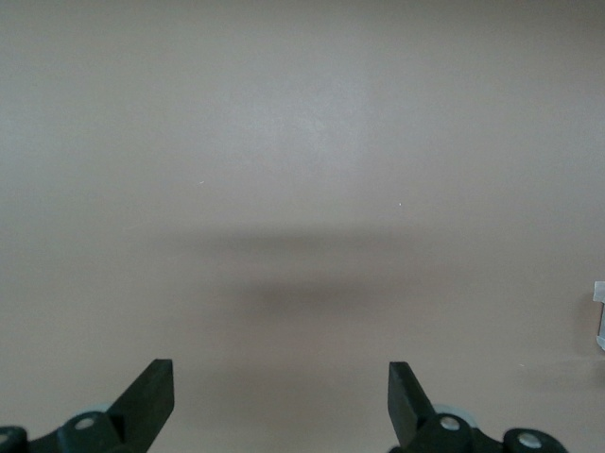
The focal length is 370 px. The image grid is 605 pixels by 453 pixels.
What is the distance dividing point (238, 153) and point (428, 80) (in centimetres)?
27.1

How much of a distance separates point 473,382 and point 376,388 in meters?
0.145

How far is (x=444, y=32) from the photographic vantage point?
0.473 m

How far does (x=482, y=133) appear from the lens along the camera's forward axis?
49.2 centimetres

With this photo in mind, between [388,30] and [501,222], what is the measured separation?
0.989ft

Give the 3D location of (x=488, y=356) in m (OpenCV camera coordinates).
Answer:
(0.272, 0.187, 0.541)

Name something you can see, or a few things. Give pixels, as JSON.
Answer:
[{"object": "box", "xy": [602, 329]}]

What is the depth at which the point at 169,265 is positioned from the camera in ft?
1.714

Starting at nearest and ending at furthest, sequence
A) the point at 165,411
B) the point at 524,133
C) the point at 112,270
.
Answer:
1. the point at 165,411
2. the point at 524,133
3. the point at 112,270

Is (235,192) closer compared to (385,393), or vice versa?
(235,192)

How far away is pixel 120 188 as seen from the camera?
506 millimetres

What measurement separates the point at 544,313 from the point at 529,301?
30 mm

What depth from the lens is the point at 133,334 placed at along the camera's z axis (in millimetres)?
538

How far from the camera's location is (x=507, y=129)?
491 mm

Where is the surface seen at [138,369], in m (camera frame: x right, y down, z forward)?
(-0.251, 0.209, 0.547)

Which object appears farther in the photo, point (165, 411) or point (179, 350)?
point (179, 350)

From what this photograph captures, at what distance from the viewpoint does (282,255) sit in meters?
0.519

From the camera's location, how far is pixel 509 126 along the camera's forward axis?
1.610ft
